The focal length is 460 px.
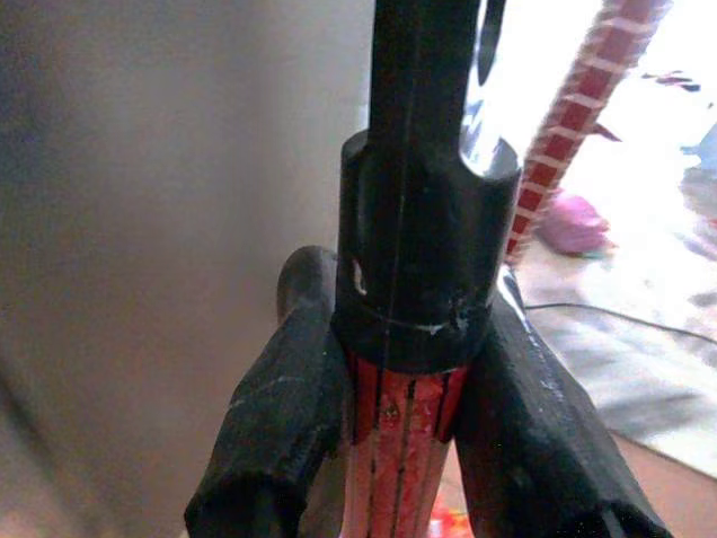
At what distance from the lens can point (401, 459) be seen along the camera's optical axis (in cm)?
7.9

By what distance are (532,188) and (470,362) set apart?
0.730 metres

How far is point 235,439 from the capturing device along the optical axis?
5.9 centimetres

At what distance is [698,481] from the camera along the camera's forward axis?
0.918m

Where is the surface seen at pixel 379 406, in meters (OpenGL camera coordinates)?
(0.003, -0.022, -0.071)

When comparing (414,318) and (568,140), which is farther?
(568,140)

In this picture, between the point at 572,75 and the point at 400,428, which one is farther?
the point at 572,75

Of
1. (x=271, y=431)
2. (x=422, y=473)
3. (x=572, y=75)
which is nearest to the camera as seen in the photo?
(x=271, y=431)

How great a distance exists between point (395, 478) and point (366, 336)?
1.30 inches

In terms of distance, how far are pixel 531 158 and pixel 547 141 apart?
3.4cm

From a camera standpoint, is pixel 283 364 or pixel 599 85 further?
pixel 599 85

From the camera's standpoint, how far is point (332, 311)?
0.237 ft

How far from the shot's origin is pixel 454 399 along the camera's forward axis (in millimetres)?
71

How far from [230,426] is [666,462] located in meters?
1.150

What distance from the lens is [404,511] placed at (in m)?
0.091

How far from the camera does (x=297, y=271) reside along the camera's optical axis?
0.089 m

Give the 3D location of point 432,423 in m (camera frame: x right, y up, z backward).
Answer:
(0.012, -0.025, -0.073)

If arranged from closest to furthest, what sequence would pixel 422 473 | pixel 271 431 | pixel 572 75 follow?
pixel 271 431
pixel 422 473
pixel 572 75

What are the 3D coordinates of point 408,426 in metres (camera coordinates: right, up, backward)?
(0.008, -0.025, -0.073)

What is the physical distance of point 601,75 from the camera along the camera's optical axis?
621 millimetres

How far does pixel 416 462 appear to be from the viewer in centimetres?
8.0
